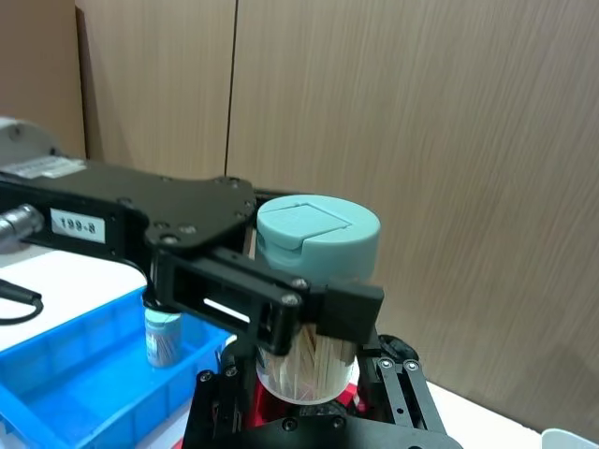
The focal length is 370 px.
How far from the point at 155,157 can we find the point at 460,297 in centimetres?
62.2

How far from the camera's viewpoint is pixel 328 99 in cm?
54.5

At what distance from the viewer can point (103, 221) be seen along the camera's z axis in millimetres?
134

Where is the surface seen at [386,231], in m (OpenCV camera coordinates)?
(0.131, 0.010, 0.550)

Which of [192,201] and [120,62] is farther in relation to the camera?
[120,62]

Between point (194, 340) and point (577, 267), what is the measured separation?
516 mm

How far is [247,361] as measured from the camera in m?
0.143

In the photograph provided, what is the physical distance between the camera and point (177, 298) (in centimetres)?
11.8

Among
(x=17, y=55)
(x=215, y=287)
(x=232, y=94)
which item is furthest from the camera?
(x=17, y=55)

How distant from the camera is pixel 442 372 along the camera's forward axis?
0.563m

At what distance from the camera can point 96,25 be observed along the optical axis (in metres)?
0.739

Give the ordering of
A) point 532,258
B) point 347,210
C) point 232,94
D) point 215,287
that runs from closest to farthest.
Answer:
point 215,287, point 347,210, point 532,258, point 232,94

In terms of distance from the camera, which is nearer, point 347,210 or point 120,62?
point 347,210

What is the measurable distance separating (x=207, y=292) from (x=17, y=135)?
4.20 inches

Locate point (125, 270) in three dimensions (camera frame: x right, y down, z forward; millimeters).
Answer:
(-350, 93, 747)

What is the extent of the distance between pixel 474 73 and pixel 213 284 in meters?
0.450

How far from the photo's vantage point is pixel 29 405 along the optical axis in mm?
435

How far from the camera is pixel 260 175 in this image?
0.639 m

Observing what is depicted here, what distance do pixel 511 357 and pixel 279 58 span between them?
55.0 cm

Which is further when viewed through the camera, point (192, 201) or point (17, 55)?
point (17, 55)

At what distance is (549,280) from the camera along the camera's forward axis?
456 millimetres

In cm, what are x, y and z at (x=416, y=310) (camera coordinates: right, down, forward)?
(18.0, 12.9, 55.7)

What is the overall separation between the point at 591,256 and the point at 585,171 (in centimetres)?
10.1
